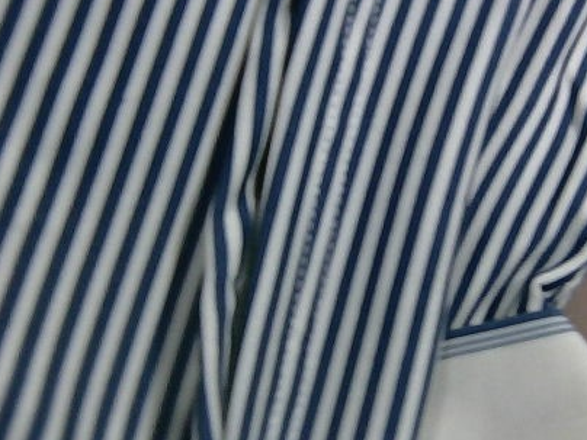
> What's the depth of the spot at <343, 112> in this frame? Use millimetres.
153 millimetres
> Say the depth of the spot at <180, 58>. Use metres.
0.152 metres
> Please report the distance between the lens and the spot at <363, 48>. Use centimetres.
15.5 centimetres
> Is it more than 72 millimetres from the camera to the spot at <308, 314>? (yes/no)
Yes
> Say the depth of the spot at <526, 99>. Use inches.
6.5 inches
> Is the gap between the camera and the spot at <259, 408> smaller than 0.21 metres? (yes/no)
Yes
